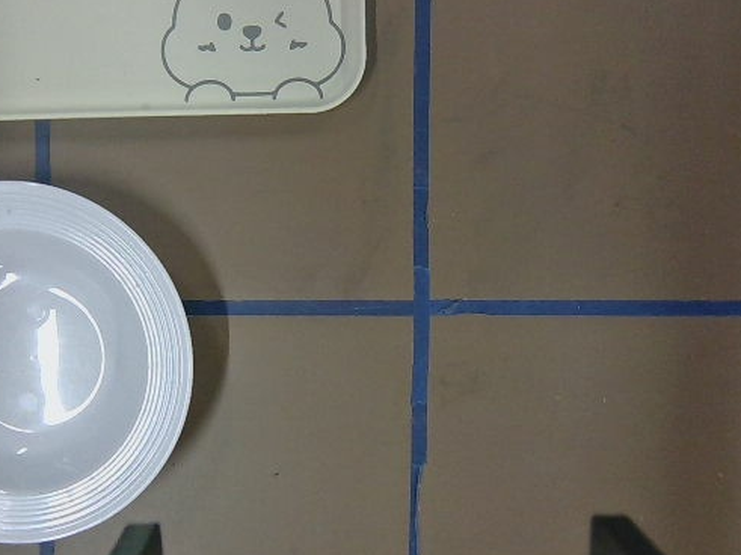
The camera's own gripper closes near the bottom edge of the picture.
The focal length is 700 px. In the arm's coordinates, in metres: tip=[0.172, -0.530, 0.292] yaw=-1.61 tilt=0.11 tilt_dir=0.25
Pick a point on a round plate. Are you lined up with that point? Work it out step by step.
Round plate: at (12, 356)
Spot straight below the gripper: (355, 377)
Error right in the picture ≈ -0.221 m
Error up in the picture ≈ 0.017 m
Picture right, in the arm's axes = (cos(yaw), sin(yaw)) = (cos(-1.61), sin(-1.61)) = (-0.039, -0.999)
Picture up, in the arm's axes = (-sin(yaw), cos(yaw)) = (0.999, -0.039)
Move = error right · picture right + error up · picture up = -0.221 · (-0.039, -0.999) + 0.017 · (0.999, -0.039) = (0.026, 0.220) m
New position = tip + move = (0.172, -0.530) + (0.026, 0.220) = (0.198, -0.310) m
Distance to move = √(0.026² + 0.220²) = 0.222 m
Lined up (within 0.02 m)? 0.222 ≥ 0.02, so no
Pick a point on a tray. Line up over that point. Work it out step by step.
Tray: at (17, 55)
Spot straight below the gripper: (355, 377)
Error right in the picture ≈ -0.212 m
Error up in the picture ≈ 0.210 m
Picture right, in the arm's axes = (cos(yaw), sin(yaw)) = (cos(-1.61), sin(-1.61)) = (-0.039, -0.999)
Picture up, in the arm's axes = (-sin(yaw), cos(yaw)) = (0.999, -0.039)
Move = error right · picture right + error up · picture up = -0.212 · (-0.039, -0.999) + 0.210 · (0.999, -0.039) = (0.218, 0.204) m
New position = tip + move = (0.172, -0.530) + (0.218, 0.204) = (0.390, -0.326) m
Distance to move = √(0.218² + 0.204²) = 0.299 m
Lined up before the move (within 0.02 m)? 0.299 ≥ 0.02, so no
